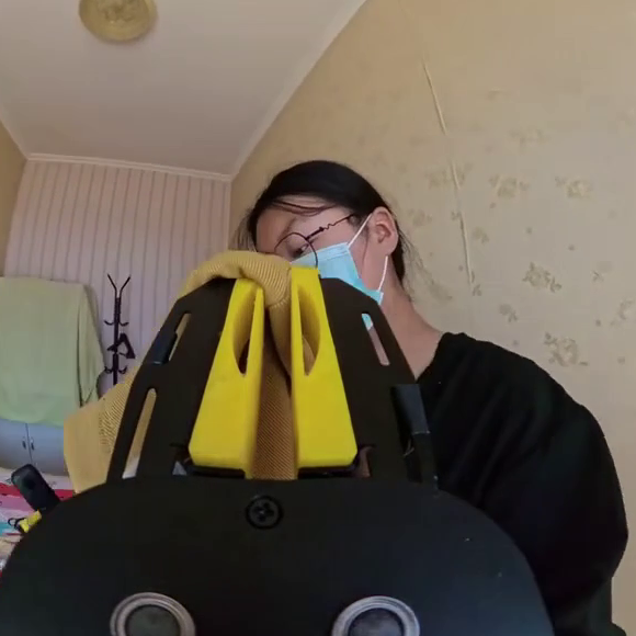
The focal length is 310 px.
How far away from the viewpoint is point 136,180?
240.4cm

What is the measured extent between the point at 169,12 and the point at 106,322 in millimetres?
2317

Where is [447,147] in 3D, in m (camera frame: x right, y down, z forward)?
(0.420, -0.508, 0.822)

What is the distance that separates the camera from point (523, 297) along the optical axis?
67.9 cm

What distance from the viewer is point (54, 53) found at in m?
0.859

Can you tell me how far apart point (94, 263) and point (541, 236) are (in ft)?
9.663

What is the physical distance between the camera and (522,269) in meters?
0.678

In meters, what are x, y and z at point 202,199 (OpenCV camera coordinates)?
(-1.135, -1.159, 2.738)

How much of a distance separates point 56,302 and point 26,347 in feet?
1.413

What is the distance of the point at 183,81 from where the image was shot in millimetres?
1421

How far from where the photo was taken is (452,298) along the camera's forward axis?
0.853 meters

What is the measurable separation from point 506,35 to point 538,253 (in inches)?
25.60

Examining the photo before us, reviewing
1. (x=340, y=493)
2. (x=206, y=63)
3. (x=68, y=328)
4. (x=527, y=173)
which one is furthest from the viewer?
(x=68, y=328)

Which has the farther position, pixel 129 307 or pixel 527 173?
pixel 129 307

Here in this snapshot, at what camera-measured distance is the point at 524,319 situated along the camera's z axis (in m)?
0.677

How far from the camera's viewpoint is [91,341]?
1.976 meters

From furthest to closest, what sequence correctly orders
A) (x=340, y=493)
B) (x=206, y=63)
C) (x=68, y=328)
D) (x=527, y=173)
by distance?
(x=68, y=328), (x=206, y=63), (x=527, y=173), (x=340, y=493)

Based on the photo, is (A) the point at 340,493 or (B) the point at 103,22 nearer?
(A) the point at 340,493

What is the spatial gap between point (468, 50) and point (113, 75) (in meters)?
1.933

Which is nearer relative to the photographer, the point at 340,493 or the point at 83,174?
the point at 340,493

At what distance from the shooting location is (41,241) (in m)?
1.935

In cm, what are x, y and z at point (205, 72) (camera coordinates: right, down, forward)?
(-64.6, -145.5, 137.8)

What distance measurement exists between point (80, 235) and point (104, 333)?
0.921 meters
